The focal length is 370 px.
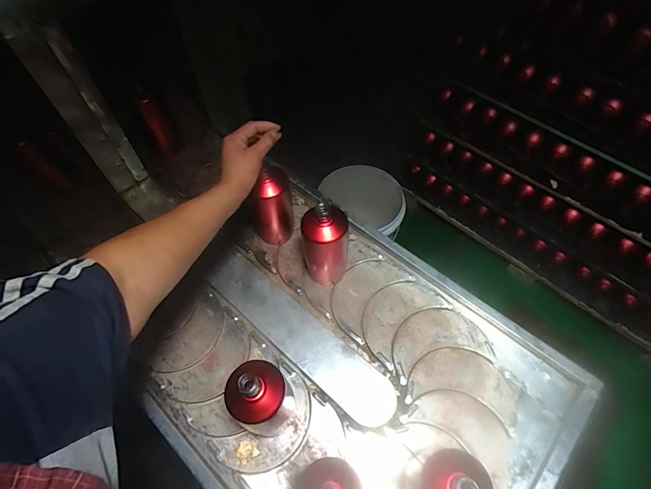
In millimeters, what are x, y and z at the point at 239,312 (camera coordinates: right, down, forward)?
(-165, 129, 707)

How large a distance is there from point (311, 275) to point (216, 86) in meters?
0.79

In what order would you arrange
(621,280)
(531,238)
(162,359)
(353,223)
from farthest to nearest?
1. (531,238)
2. (621,280)
3. (353,223)
4. (162,359)

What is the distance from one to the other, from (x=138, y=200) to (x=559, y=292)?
1419 mm

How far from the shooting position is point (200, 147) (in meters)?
0.91

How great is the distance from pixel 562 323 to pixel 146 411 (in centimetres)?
144.6

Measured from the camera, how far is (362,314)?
2.327 ft

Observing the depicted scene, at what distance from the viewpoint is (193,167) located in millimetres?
919

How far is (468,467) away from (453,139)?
112.3 cm

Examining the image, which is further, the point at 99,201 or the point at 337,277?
the point at 99,201

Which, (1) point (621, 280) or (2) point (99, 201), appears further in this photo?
(1) point (621, 280)

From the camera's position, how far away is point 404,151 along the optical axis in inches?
57.37

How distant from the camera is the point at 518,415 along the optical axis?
61.5 centimetres

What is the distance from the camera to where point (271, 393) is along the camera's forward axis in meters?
0.47

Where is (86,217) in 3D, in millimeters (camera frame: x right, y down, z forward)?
(-546, -63, 848)

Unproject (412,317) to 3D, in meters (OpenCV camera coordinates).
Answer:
(0.165, 0.138, 0.704)

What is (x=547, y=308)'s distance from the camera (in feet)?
4.69

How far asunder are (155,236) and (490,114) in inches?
43.72

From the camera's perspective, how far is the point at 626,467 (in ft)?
4.12

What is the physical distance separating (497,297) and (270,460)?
122.9cm

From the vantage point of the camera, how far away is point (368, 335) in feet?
2.24

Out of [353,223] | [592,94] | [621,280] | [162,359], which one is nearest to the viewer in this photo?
[162,359]

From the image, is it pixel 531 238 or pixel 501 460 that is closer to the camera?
pixel 501 460
